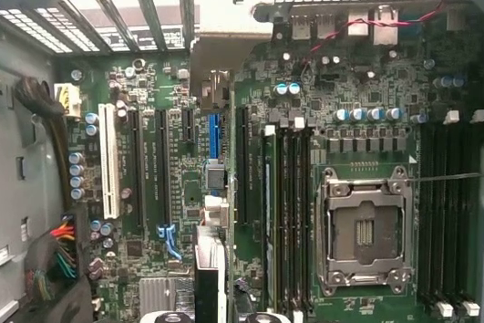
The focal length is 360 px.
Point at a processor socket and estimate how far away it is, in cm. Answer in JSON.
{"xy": [366, 213], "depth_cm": 28.0}
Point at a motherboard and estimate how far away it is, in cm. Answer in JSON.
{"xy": [358, 133], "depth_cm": 27.6}
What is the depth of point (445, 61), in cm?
27.3
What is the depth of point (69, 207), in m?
0.281
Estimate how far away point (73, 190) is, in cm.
27.4
